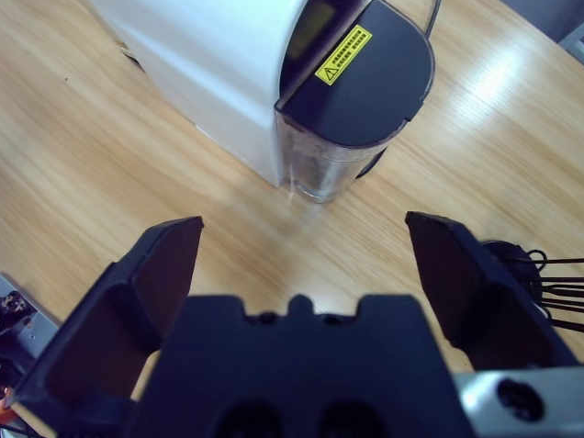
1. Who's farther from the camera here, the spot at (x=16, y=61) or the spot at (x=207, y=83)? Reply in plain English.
The spot at (x=16, y=61) is deeper.
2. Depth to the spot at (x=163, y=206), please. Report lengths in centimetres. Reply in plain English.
Close to 32.5 centimetres.
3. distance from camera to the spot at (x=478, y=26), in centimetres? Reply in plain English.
37.3 centimetres from the camera.
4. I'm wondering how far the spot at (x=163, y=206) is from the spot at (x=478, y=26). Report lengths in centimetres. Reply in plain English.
That's roughly 48.1 centimetres.
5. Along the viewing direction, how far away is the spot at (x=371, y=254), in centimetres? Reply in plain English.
Looks like 32.2 centimetres.
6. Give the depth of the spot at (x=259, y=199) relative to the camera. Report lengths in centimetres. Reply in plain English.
It's 32.9 centimetres away.
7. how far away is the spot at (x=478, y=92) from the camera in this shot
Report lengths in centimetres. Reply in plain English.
Roughly 35.8 centimetres from the viewpoint.
